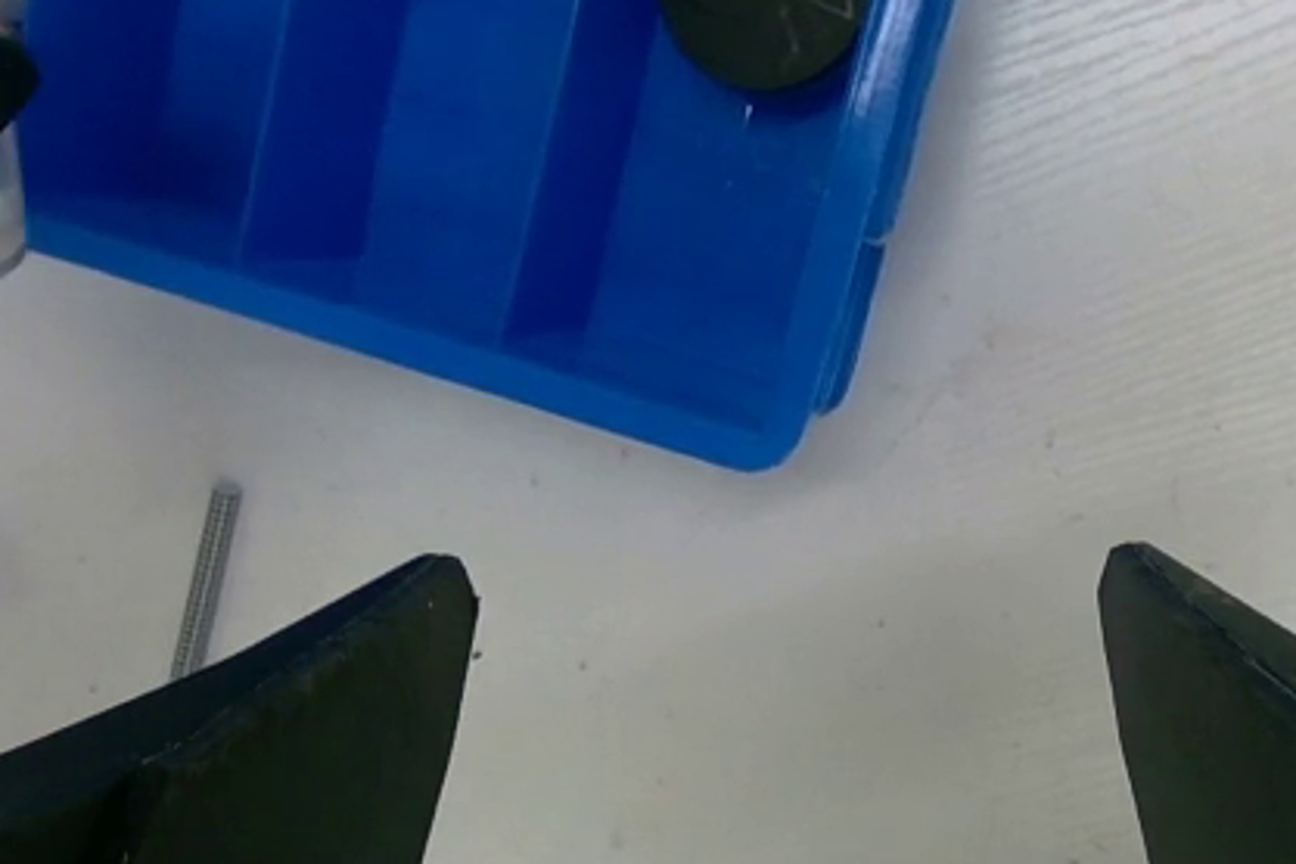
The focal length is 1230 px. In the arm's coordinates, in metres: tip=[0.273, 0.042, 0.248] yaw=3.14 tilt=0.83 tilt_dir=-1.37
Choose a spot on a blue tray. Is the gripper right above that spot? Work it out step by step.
Blue tray: at (374, 107)
Going straight down, the gripper lands at: (976, 424)
Error right in the picture ≈ -0.186 m
Error up in the picture ≈ 0.101 m
Picture right, in the arm's axes = (cos(yaw), sin(yaw)) = (cos(3.14), sin(3.14)) = (-1.000, 0.002)
Picture up, in the arm's axes = (-sin(yaw), cos(yaw)) = (-0.002, -1.000)
Move = error right * picture right + error up * picture up = -0.186 * (-1.000, 0.002) + 0.101 * (-0.002, -1.000) = (0.186, -0.101) m
New position = tip + move = (0.273, 0.042) + (0.186, -0.101) = (0.459, -0.059) m
Distance to move = sqrt(0.186^2 + (-0.101)^2) = 0.212 m
Lined up (within 0.02 m)? 0.212 >= 0.02, so no
